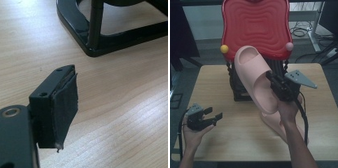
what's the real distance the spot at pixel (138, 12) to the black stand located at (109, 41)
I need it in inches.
5.8 in.
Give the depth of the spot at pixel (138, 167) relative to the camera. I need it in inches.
6.8 in.
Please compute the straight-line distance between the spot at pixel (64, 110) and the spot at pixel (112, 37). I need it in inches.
8.7 in.
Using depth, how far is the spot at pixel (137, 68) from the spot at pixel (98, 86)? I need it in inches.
2.8 in.
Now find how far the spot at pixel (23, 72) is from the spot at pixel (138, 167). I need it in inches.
7.2 in.
